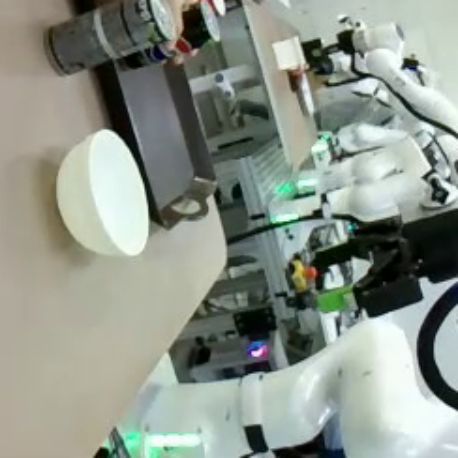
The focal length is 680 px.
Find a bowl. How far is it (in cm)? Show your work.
Location: (98, 184)
Endpoints: (83, 142), (121, 256)
Span in the image = √((121 − 83)² + (256 − 142)²) = 120 px
Real span ≈ 10.4 cm
Depth = focal length × real span ÷ span in the image = 680 × 10.4 ÷ 120 = 58.9 cm
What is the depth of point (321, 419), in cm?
93.5
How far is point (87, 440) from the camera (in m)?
0.581
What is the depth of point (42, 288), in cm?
56.9
